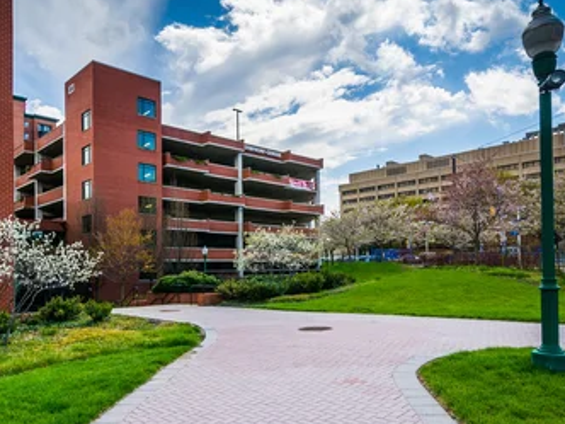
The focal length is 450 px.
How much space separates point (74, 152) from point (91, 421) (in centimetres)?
3316

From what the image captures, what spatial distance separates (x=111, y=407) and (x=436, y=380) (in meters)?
4.65

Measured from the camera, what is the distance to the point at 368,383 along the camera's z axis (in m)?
6.85

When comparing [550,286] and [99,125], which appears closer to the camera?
[550,286]

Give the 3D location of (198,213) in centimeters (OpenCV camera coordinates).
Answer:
(-772, 24, 4032)

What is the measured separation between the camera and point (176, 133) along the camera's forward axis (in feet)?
126

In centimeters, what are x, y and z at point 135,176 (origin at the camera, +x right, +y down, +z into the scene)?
(-1144, -270, 3414)

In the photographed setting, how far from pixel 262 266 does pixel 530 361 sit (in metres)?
29.0

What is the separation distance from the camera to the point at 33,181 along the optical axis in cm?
3955

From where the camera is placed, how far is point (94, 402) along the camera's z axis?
18.1 feet

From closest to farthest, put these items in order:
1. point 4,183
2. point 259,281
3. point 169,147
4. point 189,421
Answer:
point 189,421 < point 4,183 < point 259,281 < point 169,147

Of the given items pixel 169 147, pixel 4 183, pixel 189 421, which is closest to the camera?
pixel 189 421

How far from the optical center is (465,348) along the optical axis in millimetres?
9645

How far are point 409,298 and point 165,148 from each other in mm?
27458

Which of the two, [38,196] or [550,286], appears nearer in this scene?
[550,286]

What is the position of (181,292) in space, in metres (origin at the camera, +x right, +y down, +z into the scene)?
(-5.96, 4.70, 25.64)

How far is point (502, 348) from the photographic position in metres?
9.13

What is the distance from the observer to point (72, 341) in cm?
1087

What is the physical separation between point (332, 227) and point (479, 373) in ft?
134

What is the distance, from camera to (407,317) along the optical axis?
50.1 ft

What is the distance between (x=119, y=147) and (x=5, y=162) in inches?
734

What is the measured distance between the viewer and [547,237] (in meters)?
7.22

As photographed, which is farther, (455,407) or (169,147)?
(169,147)
